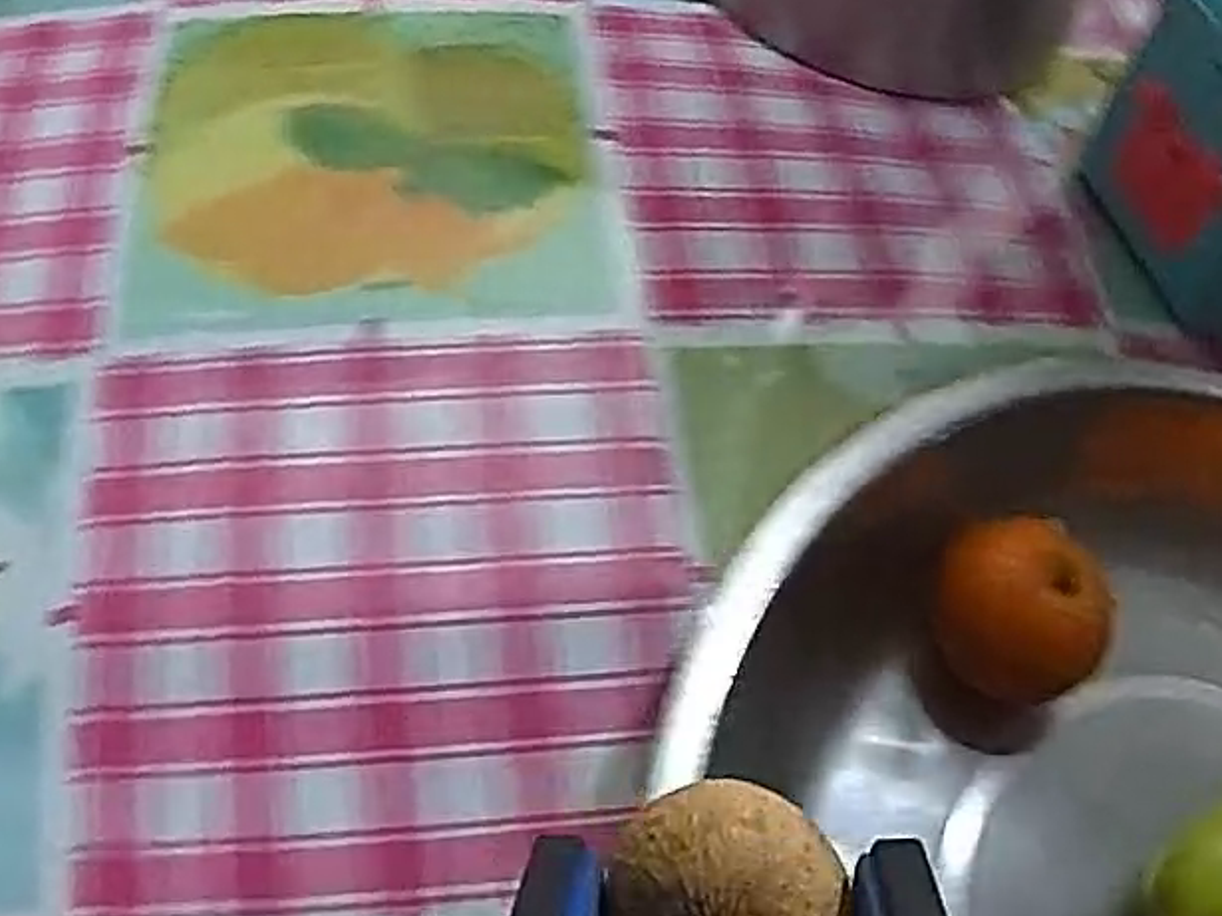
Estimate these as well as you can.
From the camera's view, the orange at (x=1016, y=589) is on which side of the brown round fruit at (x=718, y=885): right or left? Right
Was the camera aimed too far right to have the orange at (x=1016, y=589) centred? No
